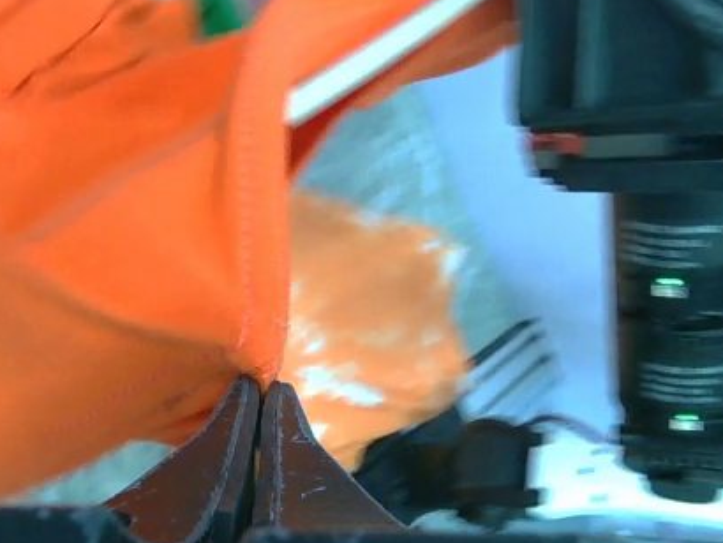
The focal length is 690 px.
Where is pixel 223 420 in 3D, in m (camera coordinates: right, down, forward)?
(-0.023, 0.025, 0.112)

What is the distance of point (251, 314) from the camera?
0.523ft

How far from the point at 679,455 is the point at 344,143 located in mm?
495

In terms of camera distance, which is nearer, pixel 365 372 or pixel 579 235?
pixel 365 372

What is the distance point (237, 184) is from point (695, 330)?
0.178 m

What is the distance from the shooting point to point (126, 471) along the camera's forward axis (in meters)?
0.473

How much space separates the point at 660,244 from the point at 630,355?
0.166 ft

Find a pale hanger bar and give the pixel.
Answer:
(387, 46)

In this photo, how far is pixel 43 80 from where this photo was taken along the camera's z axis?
0.482 m

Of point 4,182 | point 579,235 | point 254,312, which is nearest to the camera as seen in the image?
point 254,312

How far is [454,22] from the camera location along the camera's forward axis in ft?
0.820

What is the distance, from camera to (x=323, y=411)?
22.25 inches

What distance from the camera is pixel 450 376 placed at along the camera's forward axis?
0.699 m

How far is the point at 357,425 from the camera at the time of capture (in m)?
0.590

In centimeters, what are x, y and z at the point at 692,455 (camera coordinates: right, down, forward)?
(13.3, 7.5, 28.5)

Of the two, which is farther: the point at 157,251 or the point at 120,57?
the point at 120,57

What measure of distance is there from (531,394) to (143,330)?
720mm

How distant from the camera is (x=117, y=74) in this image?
1.660 ft
